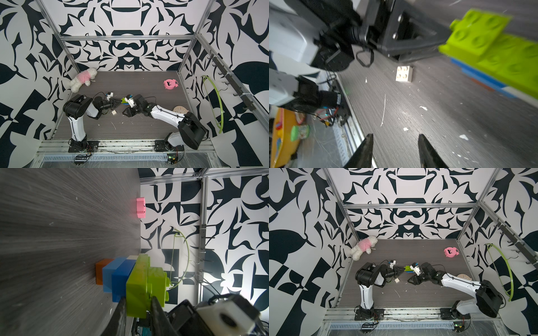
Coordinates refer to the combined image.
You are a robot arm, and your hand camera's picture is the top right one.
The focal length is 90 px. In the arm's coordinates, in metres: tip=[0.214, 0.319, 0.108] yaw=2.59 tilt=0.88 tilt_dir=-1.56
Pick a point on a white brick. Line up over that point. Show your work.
White brick: pixel (403, 74)
Going straight down, the gripper lands at: (432, 125)
Error right in the image ≈ -0.050 m
Error up in the image ≈ 0.098 m
Image right, in the arm's axes = (cos(yaw), sin(yaw)) = (cos(2.59), sin(2.59)) = (-0.852, 0.524)
Image up, in the arm's axes = (-sin(yaw), cos(yaw)) = (-0.524, -0.852)
Move = error right · image right + error up · image up = -0.050 · (-0.852, 0.524) + 0.098 · (-0.524, -0.852) = (-0.009, -0.110) m
New position = tip + move = (0.214, 0.319) + (-0.009, -0.110) = (0.205, 0.209) m
Length of the move = √((-0.009)² + (-0.110)²) = 0.110 m
Already lined up (within 0.02 m)? 0.110 ≥ 0.02, so no
